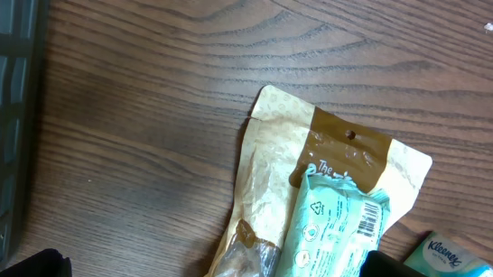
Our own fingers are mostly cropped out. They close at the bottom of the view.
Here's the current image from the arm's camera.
**Question:** How much farther forward along the gripper's axis is the printed barcode @ [369, 217] than the fingertips, in cm?
**Answer:** 10.4

**Question:** From the fingertips, how far forward (along the gripper axis) is the brown paper pouch @ [299, 139], in cm?
**Answer:** 13.0

**Question:** The brown paper pouch @ [299, 139]: left or right of the hand?
**Answer:** right

**Question:** Left or right of the claw is the printed barcode @ [369, 217]?
**Answer:** right

